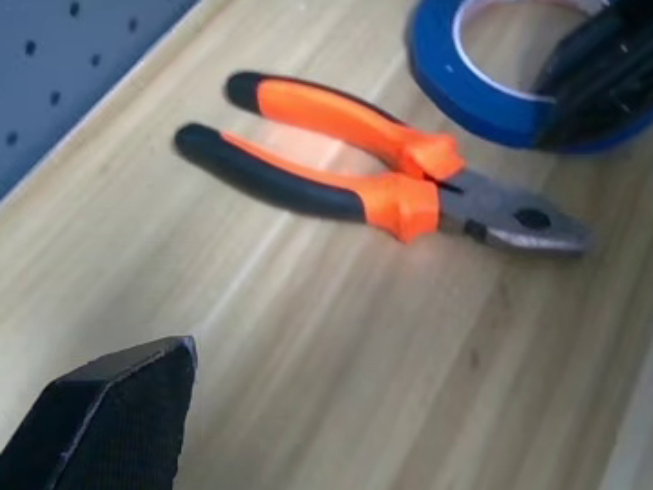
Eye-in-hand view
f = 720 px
Checking: how far is the surface at <463, 28> from my camera right now? Answer in millimetres.
~321 millimeters
Checking: how far is the surface at <234, 452> from my camera right now? Answer in millimetres.
~221 millimeters
Checking: how far is the surface at <354, 113> from my camera right now? Answer in millimetres.
~276 millimeters
Checking: how far is the surface at <334, 235> from my camera right now? Answer in millimetres.
~265 millimeters
Checking: how far is the surface at <428, 37> from my camera right now? Answer in millimetres.
~309 millimeters
Checking: how far is the surface at <398, 118> from my camera right now? Answer in millimetres.
~275 millimeters
